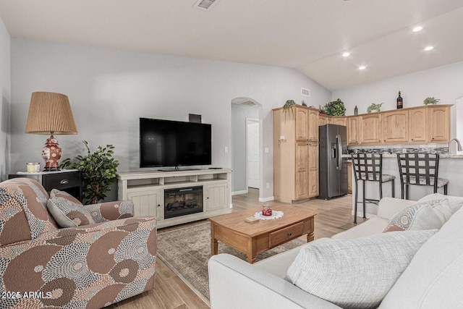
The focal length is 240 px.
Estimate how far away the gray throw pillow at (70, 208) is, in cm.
164.0
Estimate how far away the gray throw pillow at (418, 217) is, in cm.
119.3
